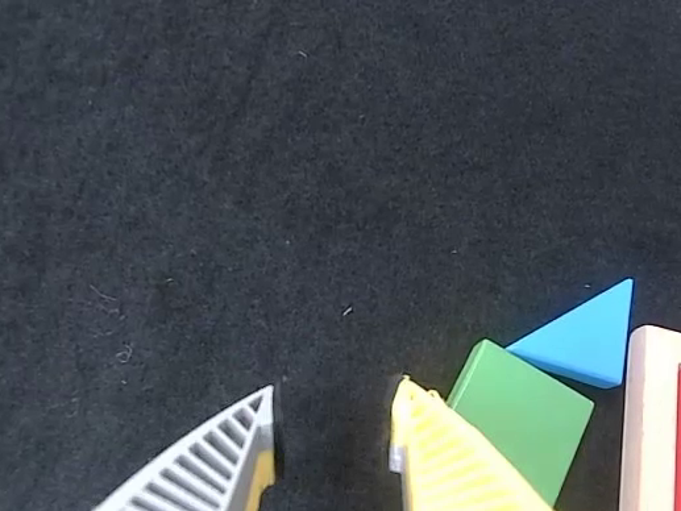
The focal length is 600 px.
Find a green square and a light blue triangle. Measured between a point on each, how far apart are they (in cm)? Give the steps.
Green square: at (526, 415), depth ≈ 15.9 cm
Light blue triangle: at (578, 341), depth ≈ 17.2 cm
Offset across the image ≈ 2.7 cm
Depth offset = 17.2 - 15.9 = 1.3 cm
Straight-line distance = √(offset across the image² + depth offset²) = √(2.7² + 1.3²) = 3.0 cm
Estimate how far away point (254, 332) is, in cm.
16.8
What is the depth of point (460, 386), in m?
0.160
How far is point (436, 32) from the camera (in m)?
0.210
